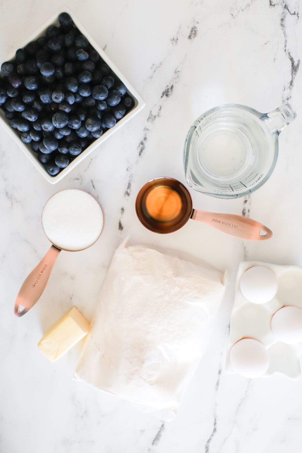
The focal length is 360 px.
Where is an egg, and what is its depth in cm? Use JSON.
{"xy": [249, 357], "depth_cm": 39.1}
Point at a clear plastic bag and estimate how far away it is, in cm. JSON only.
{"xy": [150, 328], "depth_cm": 40.9}
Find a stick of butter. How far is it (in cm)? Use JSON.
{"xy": [64, 335], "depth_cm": 41.6}
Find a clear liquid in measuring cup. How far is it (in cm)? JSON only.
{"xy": [227, 151], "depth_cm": 39.3}
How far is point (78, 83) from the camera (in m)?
0.34
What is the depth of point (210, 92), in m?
0.41
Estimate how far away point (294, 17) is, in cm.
40.2
